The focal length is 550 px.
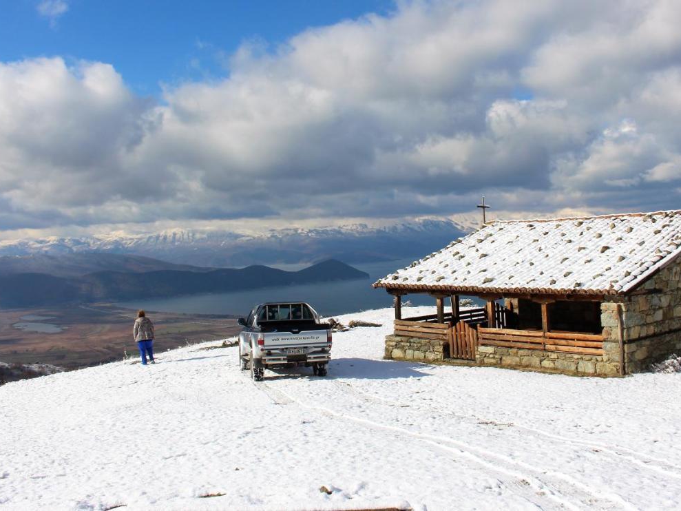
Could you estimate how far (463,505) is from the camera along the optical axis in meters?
6.82

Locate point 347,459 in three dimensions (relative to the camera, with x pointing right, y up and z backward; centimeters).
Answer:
(11, -325, -869)

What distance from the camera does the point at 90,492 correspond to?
7792 millimetres

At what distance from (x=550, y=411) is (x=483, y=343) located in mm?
6552

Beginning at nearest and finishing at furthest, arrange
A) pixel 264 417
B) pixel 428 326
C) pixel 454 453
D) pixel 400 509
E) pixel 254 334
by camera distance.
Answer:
pixel 400 509 < pixel 454 453 < pixel 264 417 < pixel 254 334 < pixel 428 326

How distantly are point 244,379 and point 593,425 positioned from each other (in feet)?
33.5

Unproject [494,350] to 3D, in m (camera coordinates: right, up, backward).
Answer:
(5.21, -3.24, -18.52)

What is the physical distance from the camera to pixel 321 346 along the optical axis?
16.3m

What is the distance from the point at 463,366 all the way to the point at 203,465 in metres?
11.8

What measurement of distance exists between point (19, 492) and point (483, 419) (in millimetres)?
8609

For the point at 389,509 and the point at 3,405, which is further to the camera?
the point at 3,405

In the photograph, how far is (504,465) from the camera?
848cm

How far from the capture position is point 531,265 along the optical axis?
18955mm

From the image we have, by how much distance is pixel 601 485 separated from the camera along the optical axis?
24.8 feet

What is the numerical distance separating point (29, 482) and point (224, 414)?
4.53 m

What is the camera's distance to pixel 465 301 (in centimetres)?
4074

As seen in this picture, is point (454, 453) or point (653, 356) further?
point (653, 356)

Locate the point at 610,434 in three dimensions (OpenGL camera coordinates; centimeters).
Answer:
(514, -342, -1039)

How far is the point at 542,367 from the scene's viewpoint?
17330 millimetres

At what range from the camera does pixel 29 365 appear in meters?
63.8

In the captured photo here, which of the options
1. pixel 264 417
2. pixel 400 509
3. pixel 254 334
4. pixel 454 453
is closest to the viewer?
pixel 400 509

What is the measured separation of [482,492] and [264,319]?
1163 centimetres

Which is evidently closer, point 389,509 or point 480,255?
point 389,509
